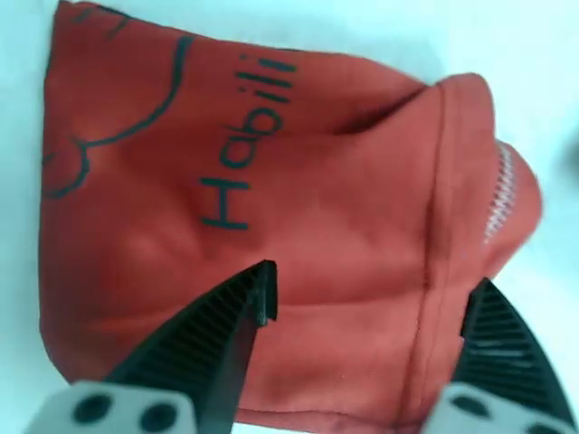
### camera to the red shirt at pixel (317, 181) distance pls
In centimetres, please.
16

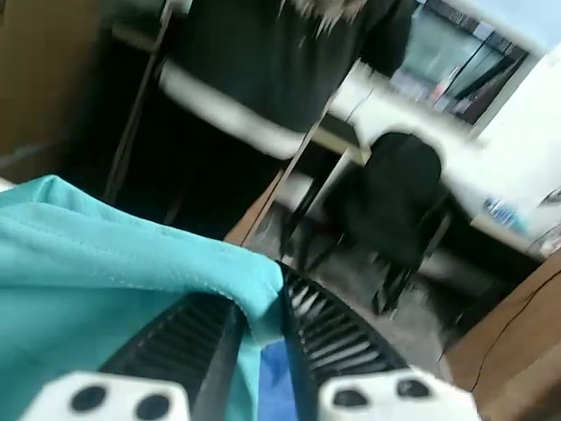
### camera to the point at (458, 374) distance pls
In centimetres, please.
171

